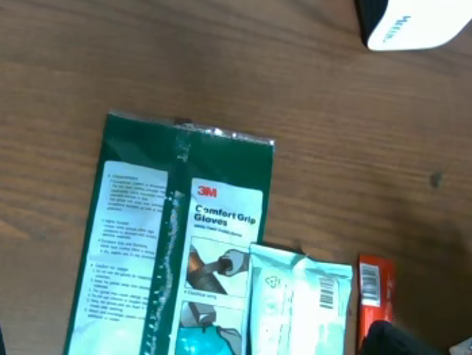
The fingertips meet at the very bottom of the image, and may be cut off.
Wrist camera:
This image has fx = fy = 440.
Input: Does the end effector need a leftward or rightward shift to align with the orange box located at [375, 267]?
1. right
2. left
Output: 1
Input: Along the approach axis only, how far from the fingertips to the orange box located at [375, 267]?
1. 15 centimetres
2. 22 centimetres
Output: 2
